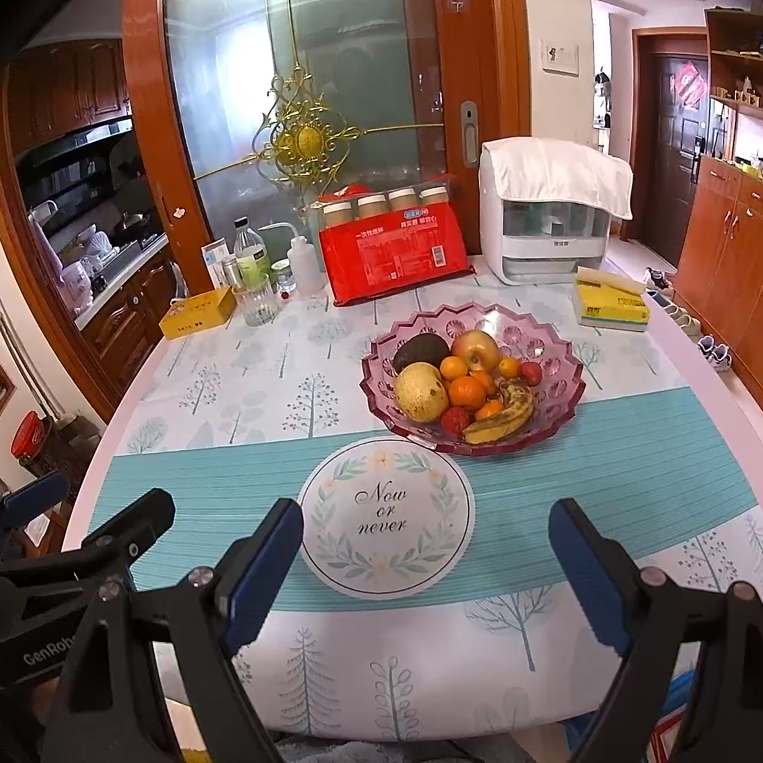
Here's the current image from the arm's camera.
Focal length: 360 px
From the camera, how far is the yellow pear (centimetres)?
Looks like 39.6 cm.
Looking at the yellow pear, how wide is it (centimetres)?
About 5.6 cm, judging by the image.
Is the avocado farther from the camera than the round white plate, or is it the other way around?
The avocado is the more distant one.
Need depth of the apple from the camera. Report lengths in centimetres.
46.2 cm, roughly.
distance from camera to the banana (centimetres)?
38.8 cm from the camera.
